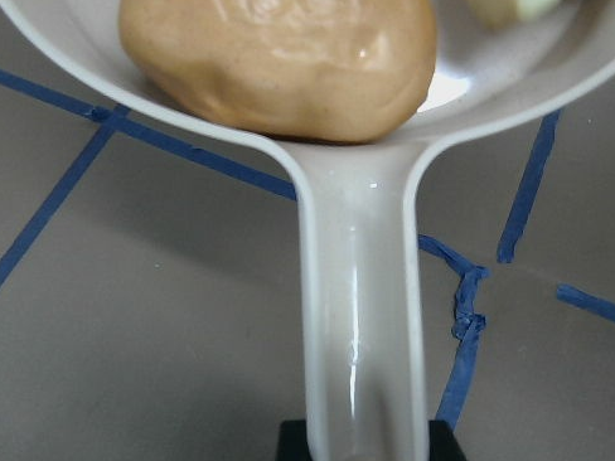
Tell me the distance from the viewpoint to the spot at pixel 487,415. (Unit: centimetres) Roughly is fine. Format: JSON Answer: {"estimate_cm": 27}
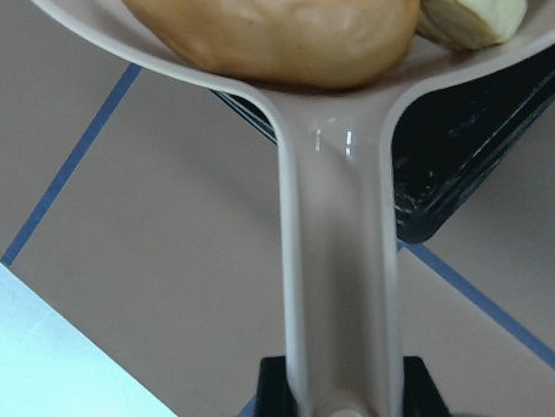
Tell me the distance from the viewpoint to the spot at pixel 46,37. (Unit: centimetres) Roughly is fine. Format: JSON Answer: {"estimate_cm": 45}
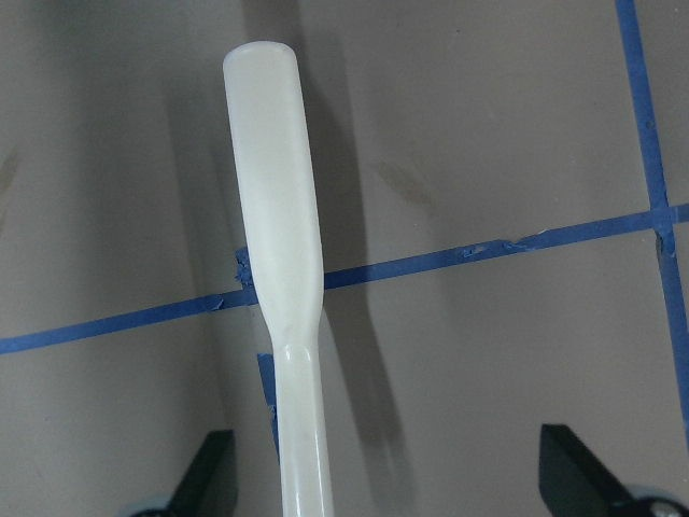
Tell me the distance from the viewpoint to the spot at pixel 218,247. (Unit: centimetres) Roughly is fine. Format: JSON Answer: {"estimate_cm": 30}
